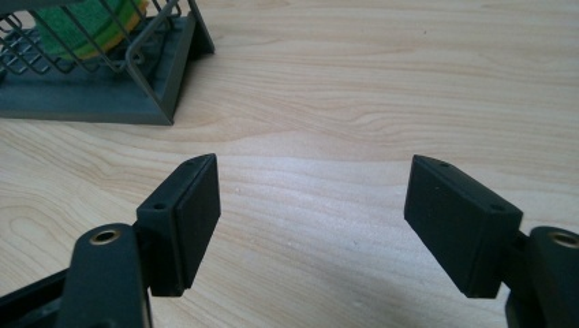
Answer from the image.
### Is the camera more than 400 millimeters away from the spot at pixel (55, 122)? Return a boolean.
False

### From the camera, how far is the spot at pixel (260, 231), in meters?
Roughly 0.163 meters.

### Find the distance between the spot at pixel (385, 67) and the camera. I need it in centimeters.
About 21.7 centimeters.

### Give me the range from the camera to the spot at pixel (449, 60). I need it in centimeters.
Its depth is about 20.8 centimeters.

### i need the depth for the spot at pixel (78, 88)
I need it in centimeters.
Around 25.5 centimeters.

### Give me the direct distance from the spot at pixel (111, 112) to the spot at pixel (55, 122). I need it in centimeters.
Best guess: 7.8 centimeters.

